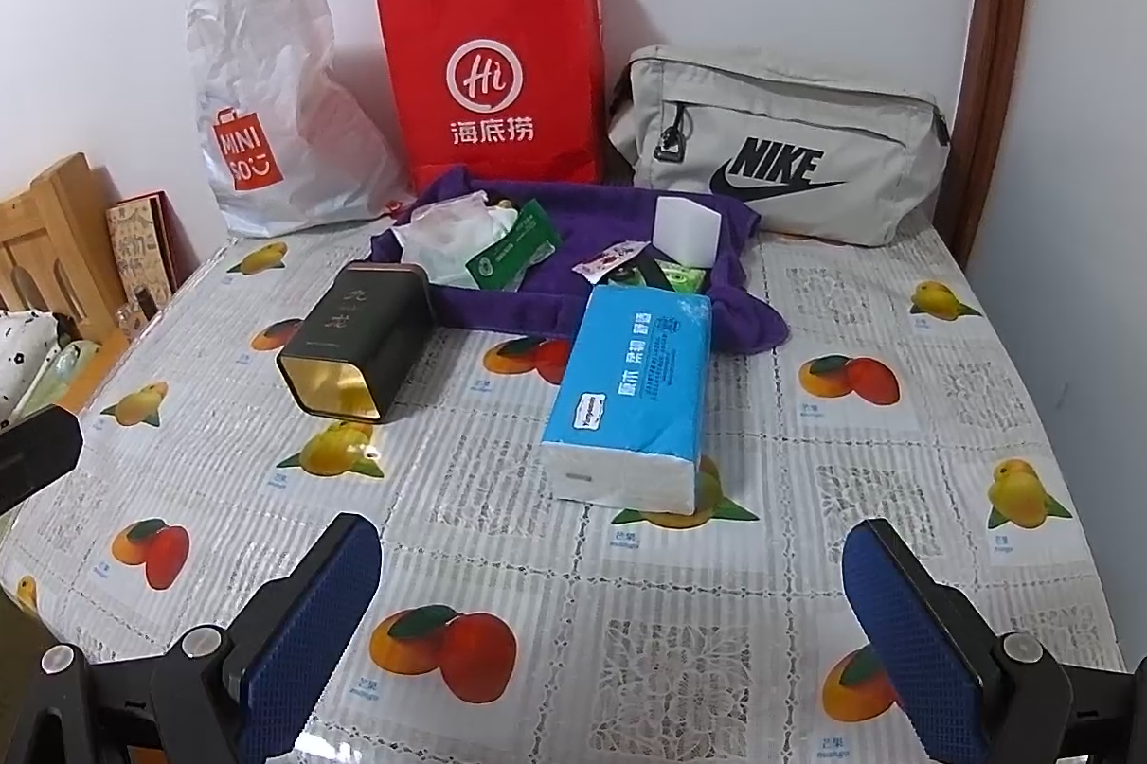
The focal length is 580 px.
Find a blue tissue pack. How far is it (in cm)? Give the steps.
Location: (629, 408)
Edge pixels: (558, 390), (704, 405)
Size in pixels = √((704 - 558)² + (405 - 390)²) = 147 px
Actual size ≈ 8.8 cm
Depth = focal length · actual size / size in pixels = 580 · 8.8 / 147 = 34.7 cm
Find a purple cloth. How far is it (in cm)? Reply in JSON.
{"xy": [592, 216], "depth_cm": 61.3}
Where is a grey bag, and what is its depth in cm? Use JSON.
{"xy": [829, 156], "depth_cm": 54.0}
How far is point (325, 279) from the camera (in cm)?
55.6
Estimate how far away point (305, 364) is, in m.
0.375
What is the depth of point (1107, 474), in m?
0.421
